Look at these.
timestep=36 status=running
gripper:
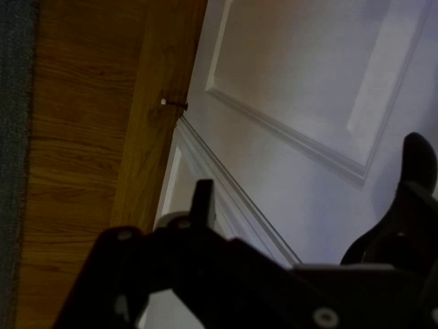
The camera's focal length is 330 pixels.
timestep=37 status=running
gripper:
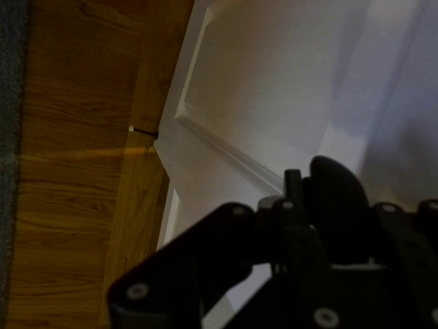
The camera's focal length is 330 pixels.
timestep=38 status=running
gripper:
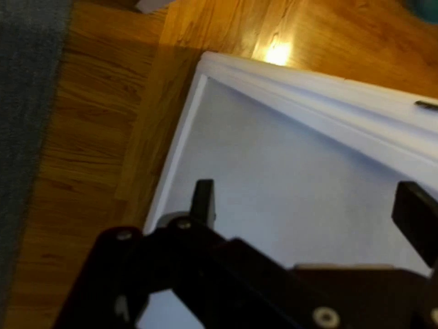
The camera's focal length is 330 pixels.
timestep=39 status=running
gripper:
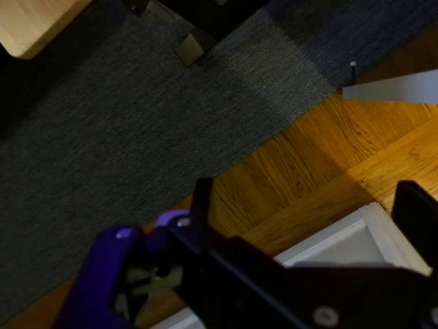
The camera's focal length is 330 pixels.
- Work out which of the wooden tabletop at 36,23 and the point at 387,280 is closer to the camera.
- The point at 387,280
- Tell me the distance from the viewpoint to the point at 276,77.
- 115.1 cm
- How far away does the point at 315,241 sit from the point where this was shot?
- 118.0 cm
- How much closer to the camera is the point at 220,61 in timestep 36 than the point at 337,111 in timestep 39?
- 36.2 cm
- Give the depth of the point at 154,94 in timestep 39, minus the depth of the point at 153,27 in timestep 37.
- 33.1 cm
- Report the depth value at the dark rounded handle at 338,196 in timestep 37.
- 13.6 cm
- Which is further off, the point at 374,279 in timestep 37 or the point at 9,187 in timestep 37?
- The point at 9,187 in timestep 37
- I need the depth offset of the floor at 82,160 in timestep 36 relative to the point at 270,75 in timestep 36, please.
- 54.1 cm
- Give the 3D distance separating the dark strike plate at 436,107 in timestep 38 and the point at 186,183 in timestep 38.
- 74.0 cm
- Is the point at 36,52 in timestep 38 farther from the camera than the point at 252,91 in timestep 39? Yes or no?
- No
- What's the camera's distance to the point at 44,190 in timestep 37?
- 94.9 cm
